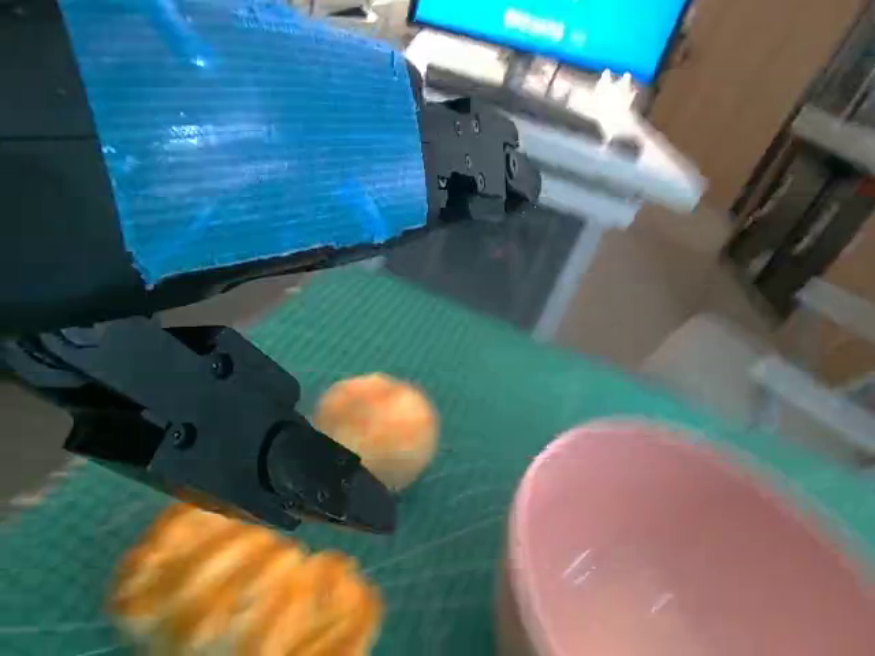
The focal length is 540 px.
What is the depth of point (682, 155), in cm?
380.1
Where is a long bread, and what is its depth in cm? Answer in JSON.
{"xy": [245, 603], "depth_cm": 21.6}
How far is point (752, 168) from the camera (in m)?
3.511
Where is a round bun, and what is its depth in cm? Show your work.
Position in the image: (380, 427)
Endpoints: (336, 381), (430, 461)
Span in pixels = √((430 - 336)² + (461 - 381)²) = 123 px
True span ≈ 7.7 cm
Depth = focal length · true span / span in pixels = 540 · 7.7 / 123 = 33.8 cm
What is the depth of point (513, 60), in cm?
136.0
